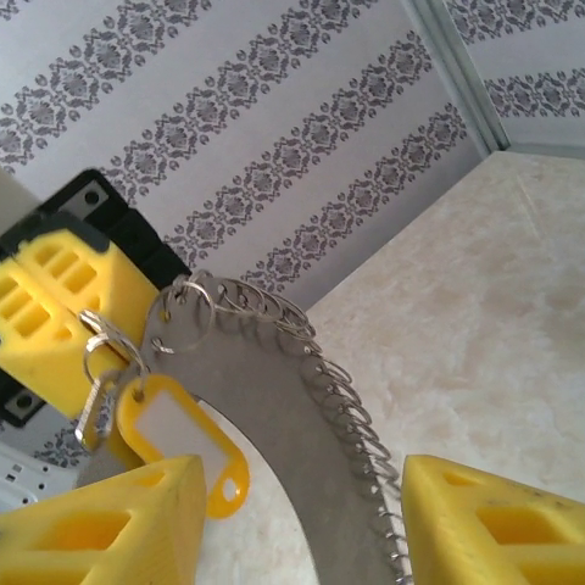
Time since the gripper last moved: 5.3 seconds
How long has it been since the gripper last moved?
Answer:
It has been 5.3 seconds since the gripper last moved.
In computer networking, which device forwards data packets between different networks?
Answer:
A router
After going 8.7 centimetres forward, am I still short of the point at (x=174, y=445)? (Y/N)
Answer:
N
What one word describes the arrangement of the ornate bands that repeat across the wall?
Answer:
Striped
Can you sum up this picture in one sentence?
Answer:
Yellow gripper parts surround a curved grey band lined with metal rings and a yellow key tag, on a pale mottled surface beside a patterned wall.
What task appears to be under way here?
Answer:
Handling a tag and metal rings
